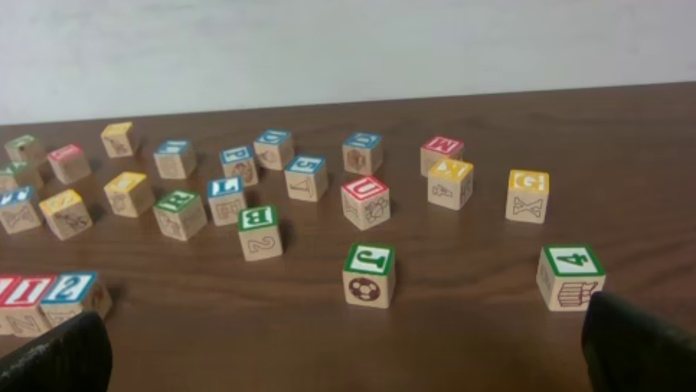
Query: Distance of the spot at <141, 91> from camera < 400 millimeters?
A: Yes
B: No
Result: B
Query: Distance of the spot at <304, 339> from camera < 500 millimeters?
A: No
B: Yes
Result: B
Query: Distance of the spot at <663, 201> from camera < 200 millimeters?
A: No
B: Yes
Result: A
Query: Distance of the spot at <9, 123> from camera < 300 millimeters?
A: No
B: Yes
Result: A
Query: Distance of the spot at <395, 146> from camera < 300 millimeters?
A: Yes
B: No
Result: B
Query: Distance of the spot at <538, 310> from camera < 100 millimeters?
A: No
B: Yes
Result: A
Query: Estimate the real-world distance between the spot at <141, 91> and the spot at <663, 201>.
A: 930 millimeters
B: 609 millimeters
C: 399 millimeters
D: 261 millimeters
Result: B
Query: Give me the depth of the spot at <140, 203>.
A: 248 millimeters
B: 142 millimeters
C: 435 millimeters
Result: C
